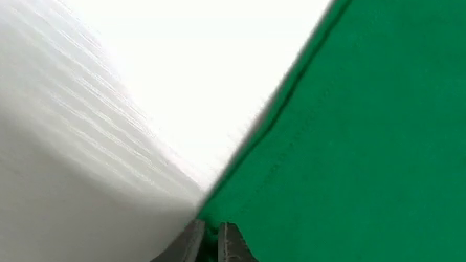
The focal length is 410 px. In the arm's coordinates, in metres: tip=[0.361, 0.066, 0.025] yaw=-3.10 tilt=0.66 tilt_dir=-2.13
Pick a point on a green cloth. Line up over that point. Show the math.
Green cloth: at (405, 166)
Spot straight below the gripper: (199, 216)
Gap right in the picture ≈ 0.099 m
Gap up in the picture ≈ 0.010 m
Picture right, in the arm's axes = (cos(yaw), sin(yaw)) = (cos(-3.10), sin(-3.10)) = (-0.999, -0.042)
Picture up, in the arm's axes = (-sin(yaw), cos(yaw)) = (0.042, -0.999)
Move = gap right × picture right + gap up × picture up = 0.099 × (-0.999, -0.042) + 0.010 × (0.042, -0.999) = (-0.098, -0.014) m
New position = tip + move = (0.361, 0.066) + (-0.098, -0.014) = (0.263, 0.052) m
Length of the move = √((-0.098)² + (-0.014)²) = 0.099 m
Lined up already (within 0.02 m)? 0.099 ≥ 0.02, so no
